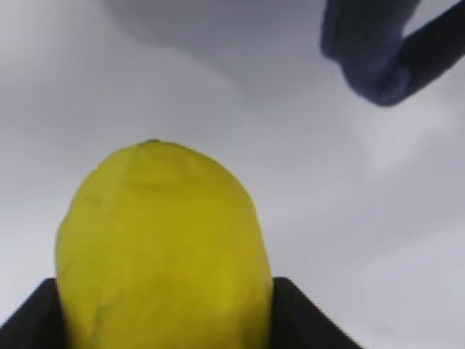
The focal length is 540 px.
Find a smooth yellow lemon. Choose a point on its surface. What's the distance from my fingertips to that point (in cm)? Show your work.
Where the fingertips would meet: at (164, 314), depth ≈ 12.1 cm
Smooth yellow lemon: at (163, 266), depth ≈ 9.7 cm
Ahead = object depth - fingertip depth = 9.7 - 12.1 = -2.4 cm
Right of the fingertips ≈ 0.0 cm
Down from the fingertips ≈ -1.4 cm
Distance = √(ahead² + right² + down²) = √((-2.4)² + 0.0² + (-1.4)²) = 2.8 cm
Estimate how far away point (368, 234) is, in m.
0.210
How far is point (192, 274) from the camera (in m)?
0.098
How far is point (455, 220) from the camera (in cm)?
21.2
